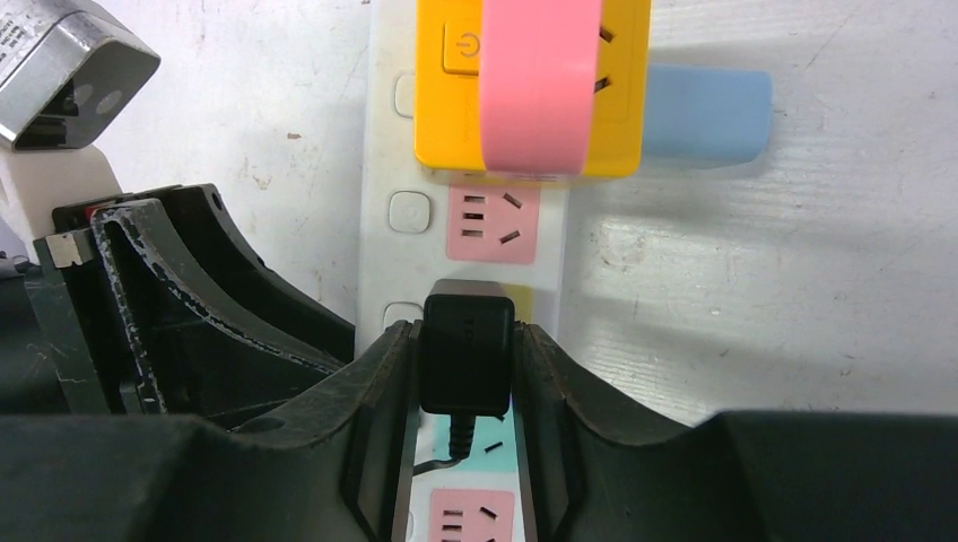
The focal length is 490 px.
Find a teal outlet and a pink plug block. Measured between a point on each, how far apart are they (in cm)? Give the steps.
Teal outlet: pixel (494, 440), depth ≈ 19.2 cm
Pink plug block: pixel (494, 211), depth ≈ 17.8 cm
Offset in the image plane ≈ 8.8 cm
Depth offset = 19.2 - 17.8 = 1.4 cm
Distance = sqrt(offset in the image plane^2 + depth offset^2) = sqrt(8.8^2 + 1.4^2) = 8.9 cm
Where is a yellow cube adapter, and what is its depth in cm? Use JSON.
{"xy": [447, 147], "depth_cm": 11.9}
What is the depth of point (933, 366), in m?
0.151
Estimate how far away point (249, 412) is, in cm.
16.5
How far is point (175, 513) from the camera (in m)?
0.036
